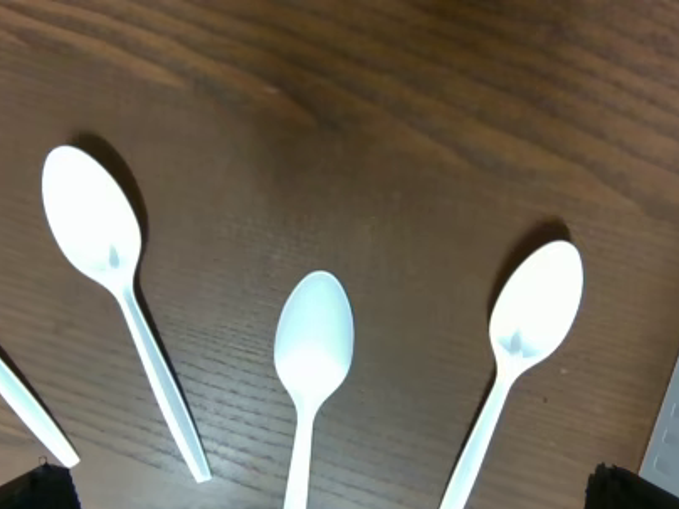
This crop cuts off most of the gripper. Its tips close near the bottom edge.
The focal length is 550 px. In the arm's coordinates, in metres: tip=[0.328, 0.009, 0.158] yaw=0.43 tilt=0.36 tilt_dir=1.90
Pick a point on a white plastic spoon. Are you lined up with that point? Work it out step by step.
White plastic spoon: pixel (315, 330)
Going straight down, the gripper lands at: (308, 340)
Gap right in the picture ≈ 0.003 m
Gap up in the picture ≈ 0.005 m
Picture right, in the arm's axes = (cos(yaw), sin(yaw)) = (cos(0.43), sin(0.43)) = (0.909, 0.417)
Picture up, in the arm's axes = (-sin(yaw), cos(yaw)) = (-0.417, 0.909)
Move = gap right × picture right + gap up × picture up = 0.003 × (0.909, 0.417) + 0.005 × (-0.417, 0.909) = (0.001, 0.006) m
Goal = tip + move = (0.328, 0.009) + (0.001, 0.006) = (0.329, 0.015) m
Length of the move = √(0.001² + 0.006²) = 0.006 m
Lined up (within 0.02 m)? 0.006 < 0.02, so yes
